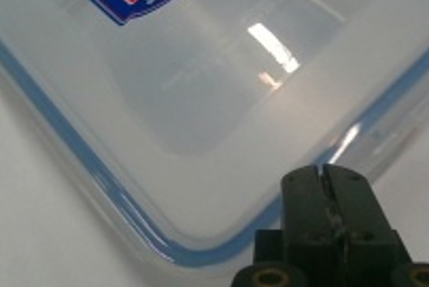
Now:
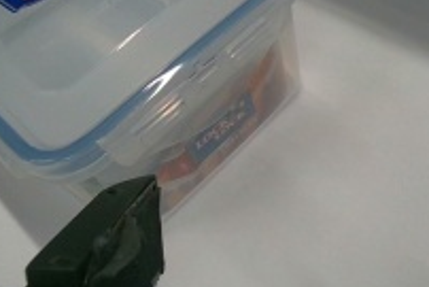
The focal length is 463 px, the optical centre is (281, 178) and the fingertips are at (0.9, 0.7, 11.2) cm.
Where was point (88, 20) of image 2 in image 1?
[223, 45]
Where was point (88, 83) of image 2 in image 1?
[236, 145]
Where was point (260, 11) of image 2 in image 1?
out of view
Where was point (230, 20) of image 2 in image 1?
[412, 68]
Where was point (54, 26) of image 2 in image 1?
[176, 51]
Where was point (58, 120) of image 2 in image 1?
[200, 199]
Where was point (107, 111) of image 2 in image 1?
[266, 190]
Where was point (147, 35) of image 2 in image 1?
[311, 73]
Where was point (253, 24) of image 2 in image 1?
out of view
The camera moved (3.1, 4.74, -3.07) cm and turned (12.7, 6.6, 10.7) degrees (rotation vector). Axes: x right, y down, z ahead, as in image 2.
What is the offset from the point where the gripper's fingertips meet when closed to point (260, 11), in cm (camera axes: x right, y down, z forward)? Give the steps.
Same point in image 1: out of view, so can't triangulate
Depth by eye ≈ 16.2 cm
Right of the camera = (x - centre x) · depth / focal length = (260 - 281) · 16.2 / 463 = -0.7 cm
Down from the camera = (y - centre y) · depth / focal length = (11 - 178) · 16.2 / 463 = -5.8 cm
Offset = (right, down, depth) - fingertips = (-0.7, -5.8, 16.2) - (0.9, 0.7, 11.2) = (-1.6, -6.5, 5.0) cm
Is that point where the fingertips would close? no
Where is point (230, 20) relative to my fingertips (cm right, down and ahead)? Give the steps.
Same point in image 1: (412, 68)
Lens distortion: small
With the camera's turn undone = (412, 68) rotated by (-12.7, -6.6, -10.7) degrees = (341, 157)
Shift in y = 157 - 20 = 137 px
Pixels from centre = 157 - 178 = -21 px
Depth = (focal length · move down - pixels from centre · move ahead) / shift = (463 · 4.74 - (-21) · (-3.07)) / 137 = (2194.62 - 64.47) / 137 = 2130.15 / 137 = 15.5 cm
Right of the camera = (x - centre x) · depth / focal length = (230 - 281) · 15.5 / 463 = -1.7 cm
Down from the camera = (y - centre y) · depth / focal length = (20 - 178) · 15.5 / 463 = -5.3 cm
Offset = (right, down, depth) - fingertips = (-1.7, -5.3, 15.5) - (0.9, 0.7, 11.2) = (-2.6, -6.0, 4.3) cm
Is that point where the fingertips would close? no
